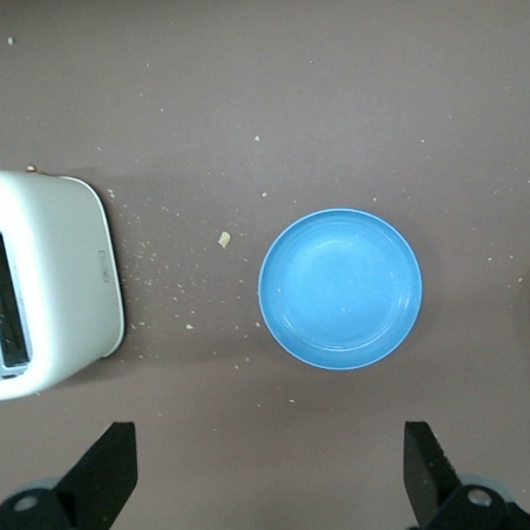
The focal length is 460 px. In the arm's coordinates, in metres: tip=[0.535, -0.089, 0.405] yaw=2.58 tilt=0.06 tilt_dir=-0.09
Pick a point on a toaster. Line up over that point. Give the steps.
Toaster: pixel (21, 298)
Spot straight below the gripper: (309, 272)
Offset right in the picture ≈ -0.265 m
Offset up in the picture ≈ 0.002 m
Picture right, in the arm's axes = (cos(yaw), sin(yaw)) = (cos(2.58), sin(2.58)) = (-0.846, 0.533)
Picture up, in the arm's axes = (-sin(yaw), cos(yaw)) = (-0.533, -0.846)
Move = offset right × picture right + offset up × picture up = -0.265 × (-0.846, 0.533) + 0.002 × (-0.533, -0.846) = (0.223, -0.143) m
Goal = tip + move = (0.535, -0.089) + (0.223, -0.143) = (0.758, -0.232) m
Length of the move = √(0.223² + (-0.143)²) = 0.265 m
Lined up before moving (within 0.02 m)? 0.265 ≥ 0.02, so no
